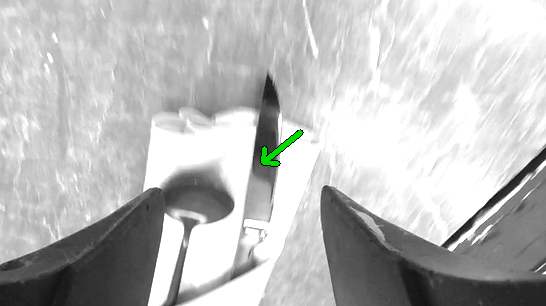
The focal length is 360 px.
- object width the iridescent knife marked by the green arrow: 1.8 centimetres
